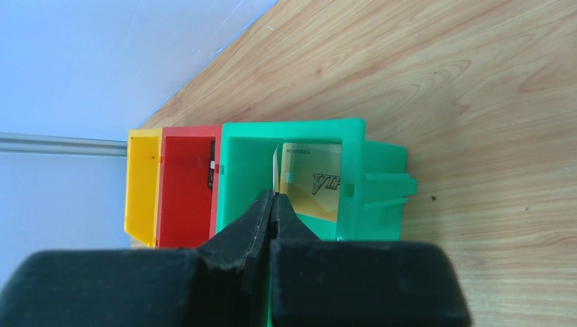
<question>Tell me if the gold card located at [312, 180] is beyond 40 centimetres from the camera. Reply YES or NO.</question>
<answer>NO.</answer>
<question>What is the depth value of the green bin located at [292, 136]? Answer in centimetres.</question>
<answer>17.1 centimetres.</answer>
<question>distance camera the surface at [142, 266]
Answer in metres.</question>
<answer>0.032 metres.</answer>
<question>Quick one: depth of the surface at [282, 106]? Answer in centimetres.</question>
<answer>29.4 centimetres.</answer>
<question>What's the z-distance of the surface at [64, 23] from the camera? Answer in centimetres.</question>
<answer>29.6 centimetres.</answer>
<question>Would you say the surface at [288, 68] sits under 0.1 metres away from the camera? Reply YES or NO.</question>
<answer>NO.</answer>
